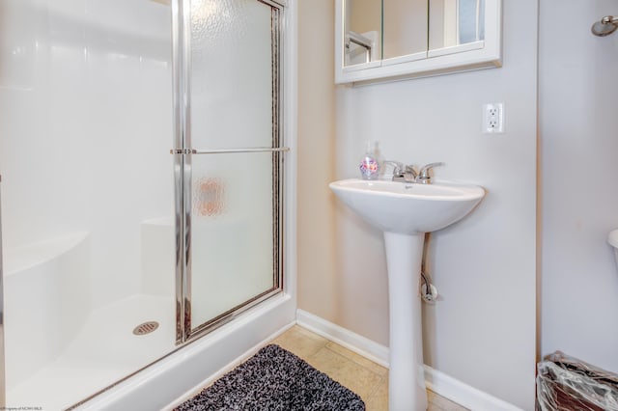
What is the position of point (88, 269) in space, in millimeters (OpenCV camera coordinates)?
(-1271, 370, 1972)

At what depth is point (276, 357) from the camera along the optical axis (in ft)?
5.57

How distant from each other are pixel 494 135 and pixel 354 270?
0.91 metres

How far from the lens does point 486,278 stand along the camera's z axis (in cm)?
135

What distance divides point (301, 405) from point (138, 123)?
1885mm

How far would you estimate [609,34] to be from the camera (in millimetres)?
1104

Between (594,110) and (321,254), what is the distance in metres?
1.31

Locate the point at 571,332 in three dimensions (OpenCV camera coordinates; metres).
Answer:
(0.95, 0.46, 1.24)

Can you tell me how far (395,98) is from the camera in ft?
5.12

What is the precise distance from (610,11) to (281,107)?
1346 millimetres

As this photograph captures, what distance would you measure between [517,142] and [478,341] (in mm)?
793

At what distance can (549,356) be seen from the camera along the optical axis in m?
1.28

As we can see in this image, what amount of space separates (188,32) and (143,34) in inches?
41.6

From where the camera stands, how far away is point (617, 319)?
3.78 ft

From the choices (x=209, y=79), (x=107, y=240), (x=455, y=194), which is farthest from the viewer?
(x=107, y=240)

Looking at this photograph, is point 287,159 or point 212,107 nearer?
point 212,107

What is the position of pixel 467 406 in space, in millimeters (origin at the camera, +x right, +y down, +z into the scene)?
(654, 829, 1408)

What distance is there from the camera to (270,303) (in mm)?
1903

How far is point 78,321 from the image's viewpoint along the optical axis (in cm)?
179

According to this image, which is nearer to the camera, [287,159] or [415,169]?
[415,169]

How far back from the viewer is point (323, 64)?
1.81 meters

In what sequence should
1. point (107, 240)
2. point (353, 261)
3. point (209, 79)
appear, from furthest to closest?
point (107, 240)
point (353, 261)
point (209, 79)

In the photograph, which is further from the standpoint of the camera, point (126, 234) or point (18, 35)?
point (126, 234)
